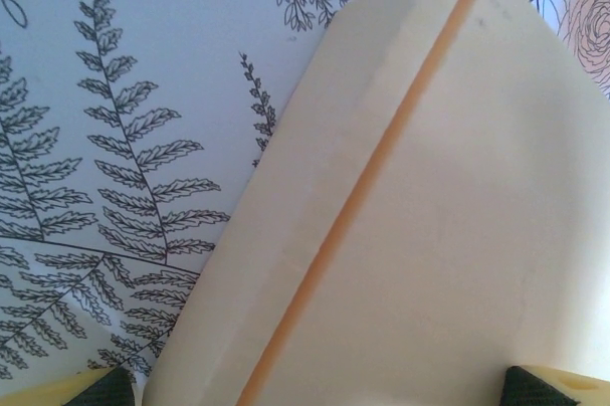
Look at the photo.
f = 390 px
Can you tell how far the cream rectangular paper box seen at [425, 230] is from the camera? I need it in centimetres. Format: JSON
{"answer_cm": 7.7}
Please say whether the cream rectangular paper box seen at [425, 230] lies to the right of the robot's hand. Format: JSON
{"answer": true}
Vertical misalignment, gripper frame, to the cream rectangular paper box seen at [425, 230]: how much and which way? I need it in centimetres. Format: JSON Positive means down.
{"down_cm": -4.0}
